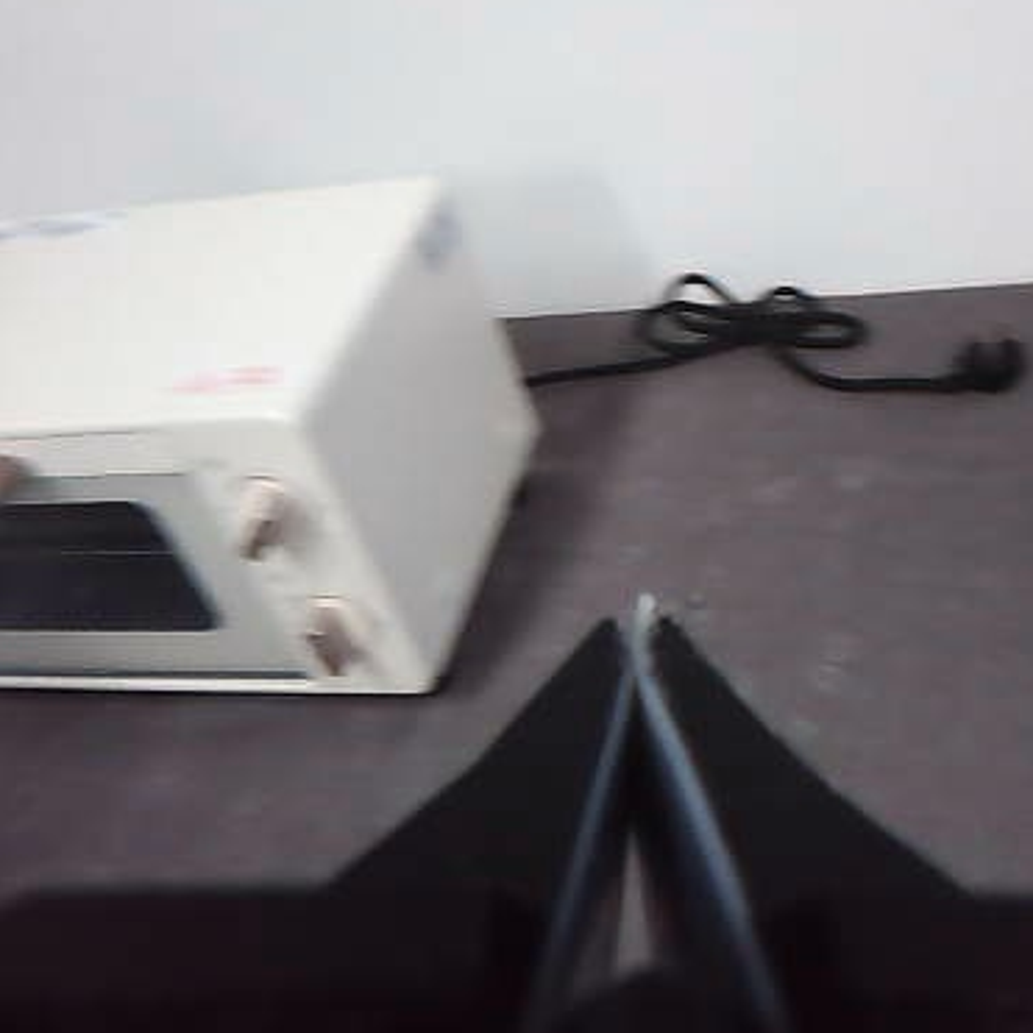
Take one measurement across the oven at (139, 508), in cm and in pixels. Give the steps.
True size ≈ 26.0 cm
Edge pixels: (110, 215), (158, 688)
Size in the image = √((158 − 110)² + (688 − 215)²) = 475 px
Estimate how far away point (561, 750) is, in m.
0.098
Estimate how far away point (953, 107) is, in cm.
75.1
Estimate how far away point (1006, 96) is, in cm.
73.9
